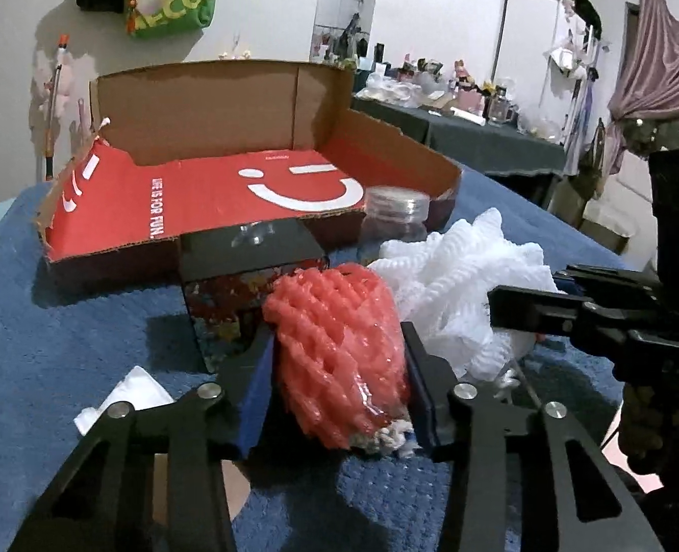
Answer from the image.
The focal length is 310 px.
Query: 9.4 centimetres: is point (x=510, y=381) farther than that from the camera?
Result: Yes
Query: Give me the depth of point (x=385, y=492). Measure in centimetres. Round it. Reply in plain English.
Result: The z-distance from the camera to point (x=385, y=492) is 12 centimetres.
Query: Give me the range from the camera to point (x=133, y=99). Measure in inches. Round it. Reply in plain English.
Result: The depth of point (x=133, y=99) is 11 inches.
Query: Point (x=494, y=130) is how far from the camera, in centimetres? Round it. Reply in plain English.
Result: Point (x=494, y=130) appears at a camera distance of 103 centimetres.
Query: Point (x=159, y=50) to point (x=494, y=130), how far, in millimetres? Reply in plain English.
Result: Going straight from point (x=159, y=50) to point (x=494, y=130) covers 1328 millimetres.
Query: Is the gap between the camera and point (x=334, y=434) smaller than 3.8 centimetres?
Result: No
